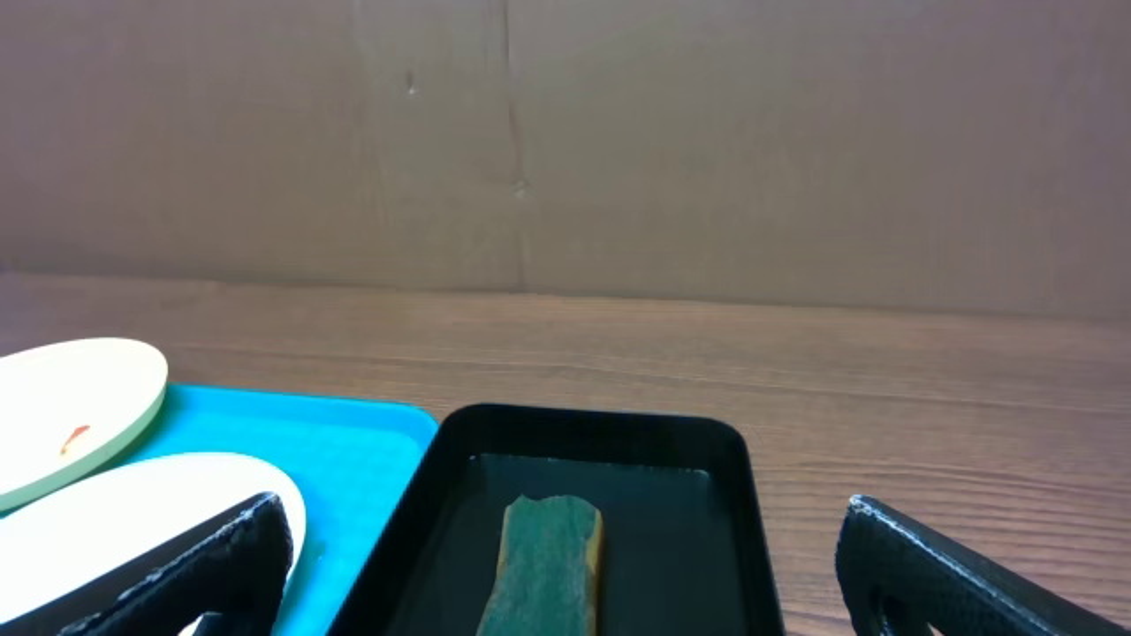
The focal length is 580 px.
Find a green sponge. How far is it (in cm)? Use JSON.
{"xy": [543, 594], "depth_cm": 26.3}
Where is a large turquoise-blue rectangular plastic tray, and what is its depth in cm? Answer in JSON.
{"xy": [347, 444], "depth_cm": 40.8}
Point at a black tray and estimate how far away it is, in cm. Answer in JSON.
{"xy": [658, 467], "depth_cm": 37.0}
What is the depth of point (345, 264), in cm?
68.1
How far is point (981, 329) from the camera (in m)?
0.544
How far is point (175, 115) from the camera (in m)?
0.635
